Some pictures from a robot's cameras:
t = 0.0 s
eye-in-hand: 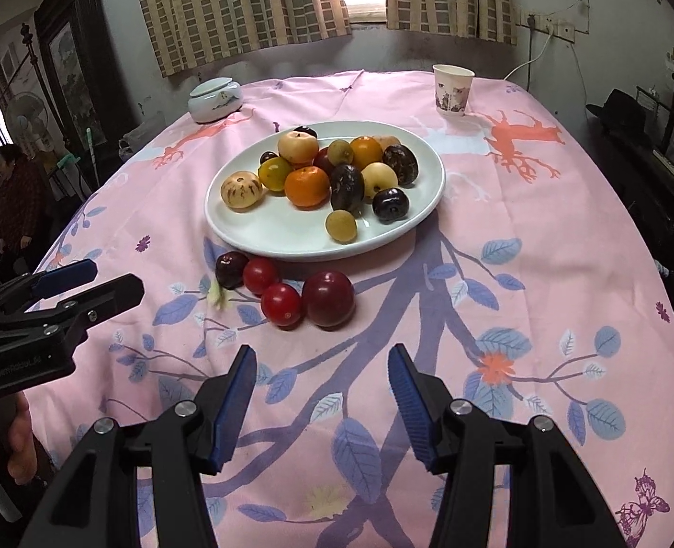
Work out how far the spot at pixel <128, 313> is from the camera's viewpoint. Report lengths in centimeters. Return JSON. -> {"value_cm": 24}
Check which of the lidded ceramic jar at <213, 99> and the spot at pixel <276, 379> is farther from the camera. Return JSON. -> {"value": "lidded ceramic jar at <213, 99>"}
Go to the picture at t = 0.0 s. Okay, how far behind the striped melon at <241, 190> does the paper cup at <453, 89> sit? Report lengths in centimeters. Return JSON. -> {"value_cm": 10}
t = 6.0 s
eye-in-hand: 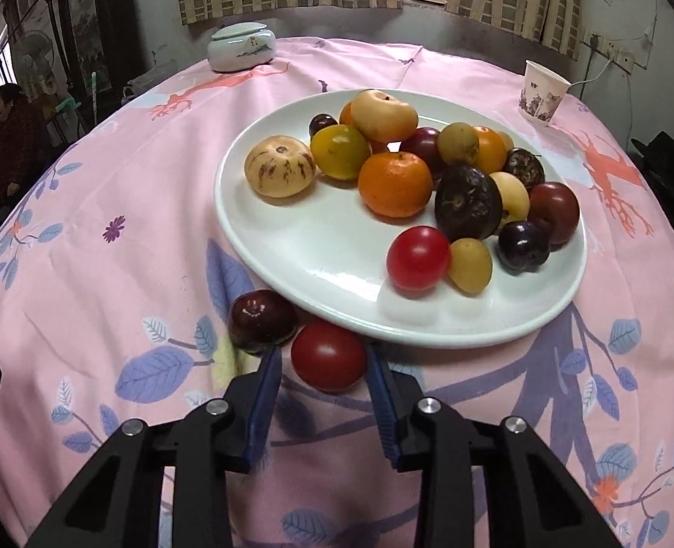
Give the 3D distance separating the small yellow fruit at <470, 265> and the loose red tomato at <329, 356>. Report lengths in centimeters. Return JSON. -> {"value_cm": 8}
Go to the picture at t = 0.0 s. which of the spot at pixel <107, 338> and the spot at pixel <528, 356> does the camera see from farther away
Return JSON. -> {"value": "spot at pixel <107, 338>"}
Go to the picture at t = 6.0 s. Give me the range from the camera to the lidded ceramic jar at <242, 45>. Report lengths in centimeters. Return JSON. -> {"value_cm": 38}
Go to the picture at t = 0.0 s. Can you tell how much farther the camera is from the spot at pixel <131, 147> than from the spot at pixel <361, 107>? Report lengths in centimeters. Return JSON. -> {"value_cm": 46}
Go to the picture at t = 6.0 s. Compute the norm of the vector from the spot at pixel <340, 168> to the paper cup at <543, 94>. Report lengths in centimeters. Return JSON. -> {"value_cm": 34}
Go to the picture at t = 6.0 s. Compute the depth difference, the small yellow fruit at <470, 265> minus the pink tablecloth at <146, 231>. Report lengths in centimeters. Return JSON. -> {"value_cm": -5}
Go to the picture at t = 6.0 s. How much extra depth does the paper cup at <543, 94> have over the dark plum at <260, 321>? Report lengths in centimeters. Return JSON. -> {"value_cm": 14}
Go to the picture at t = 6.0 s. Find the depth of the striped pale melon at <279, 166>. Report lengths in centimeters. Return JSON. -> {"value_cm": 17}
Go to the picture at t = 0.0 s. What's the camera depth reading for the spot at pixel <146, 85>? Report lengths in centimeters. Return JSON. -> {"value_cm": 113}
